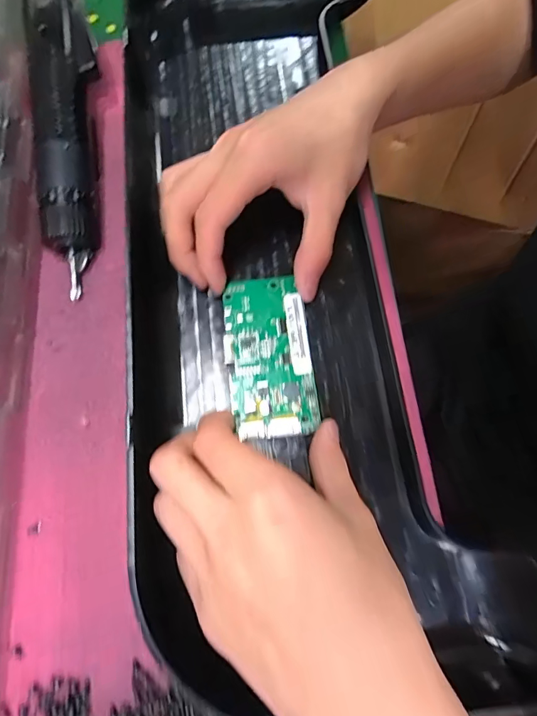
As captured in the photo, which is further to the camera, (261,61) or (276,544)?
(261,61)

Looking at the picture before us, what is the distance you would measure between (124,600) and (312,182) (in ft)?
0.789

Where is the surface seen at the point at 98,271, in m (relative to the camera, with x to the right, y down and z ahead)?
(-0.110, -0.056, 0.274)

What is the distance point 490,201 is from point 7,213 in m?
0.498

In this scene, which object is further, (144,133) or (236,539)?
(144,133)

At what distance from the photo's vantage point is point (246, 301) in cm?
25.4

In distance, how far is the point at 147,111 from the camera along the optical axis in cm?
29.9

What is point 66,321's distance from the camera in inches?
10.41

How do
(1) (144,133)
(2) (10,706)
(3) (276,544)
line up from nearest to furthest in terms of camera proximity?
(3) (276,544), (2) (10,706), (1) (144,133)

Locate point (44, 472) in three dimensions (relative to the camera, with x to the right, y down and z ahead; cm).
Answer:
(-12.3, 6.3, 23.2)

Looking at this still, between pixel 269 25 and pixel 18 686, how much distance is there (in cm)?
48.2

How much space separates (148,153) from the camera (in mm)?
302

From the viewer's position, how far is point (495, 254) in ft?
2.221

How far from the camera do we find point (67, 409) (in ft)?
0.803

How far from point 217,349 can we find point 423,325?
27.3cm

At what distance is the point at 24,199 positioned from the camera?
0.275 m

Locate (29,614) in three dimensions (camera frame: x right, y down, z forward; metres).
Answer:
(-0.120, 0.129, 0.212)

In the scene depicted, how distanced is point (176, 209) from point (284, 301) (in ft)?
0.265

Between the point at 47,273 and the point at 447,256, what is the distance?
639 mm

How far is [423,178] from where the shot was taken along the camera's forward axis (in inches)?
19.30

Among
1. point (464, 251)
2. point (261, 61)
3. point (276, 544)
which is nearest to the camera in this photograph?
point (276, 544)

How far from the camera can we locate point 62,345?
0.850 ft

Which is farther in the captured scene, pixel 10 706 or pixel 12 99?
pixel 12 99
